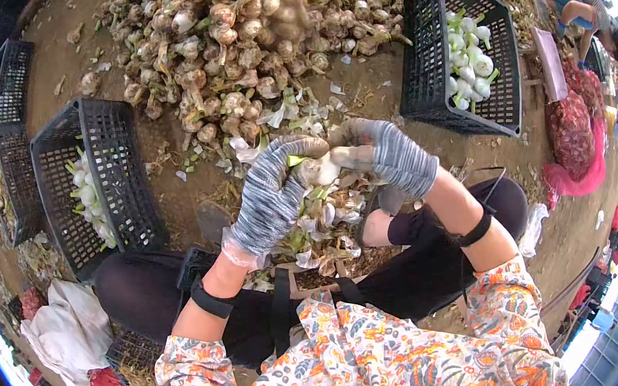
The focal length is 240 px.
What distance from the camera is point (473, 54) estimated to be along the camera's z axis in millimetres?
475

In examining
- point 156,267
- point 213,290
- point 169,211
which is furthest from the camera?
point 169,211

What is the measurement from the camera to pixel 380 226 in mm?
583

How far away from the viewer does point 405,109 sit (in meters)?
0.60

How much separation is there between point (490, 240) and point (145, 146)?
2.636 ft

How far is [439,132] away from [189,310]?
0.76 metres

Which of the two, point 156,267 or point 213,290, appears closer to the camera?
point 213,290

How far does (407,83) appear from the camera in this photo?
22.61 inches

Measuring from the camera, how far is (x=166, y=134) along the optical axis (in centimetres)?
56.9

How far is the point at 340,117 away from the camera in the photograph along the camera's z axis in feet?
1.97

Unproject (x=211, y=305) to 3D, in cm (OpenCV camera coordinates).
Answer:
(-11.7, 13.7, 24.3)

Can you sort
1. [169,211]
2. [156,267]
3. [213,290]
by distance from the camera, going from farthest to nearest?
[169,211] → [156,267] → [213,290]

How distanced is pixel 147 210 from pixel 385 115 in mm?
721

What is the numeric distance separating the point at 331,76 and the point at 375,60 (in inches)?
5.66

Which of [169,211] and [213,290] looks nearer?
[213,290]

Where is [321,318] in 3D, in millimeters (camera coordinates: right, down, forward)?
(17, 168, 284)

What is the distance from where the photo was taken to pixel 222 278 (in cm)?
24.1

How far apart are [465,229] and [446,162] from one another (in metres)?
0.50

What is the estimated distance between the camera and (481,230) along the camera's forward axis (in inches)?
9.44

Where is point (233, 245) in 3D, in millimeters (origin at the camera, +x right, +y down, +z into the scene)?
(-79, 56, 237)

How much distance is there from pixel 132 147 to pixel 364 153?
642 millimetres

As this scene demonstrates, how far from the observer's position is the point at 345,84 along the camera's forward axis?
0.59 m
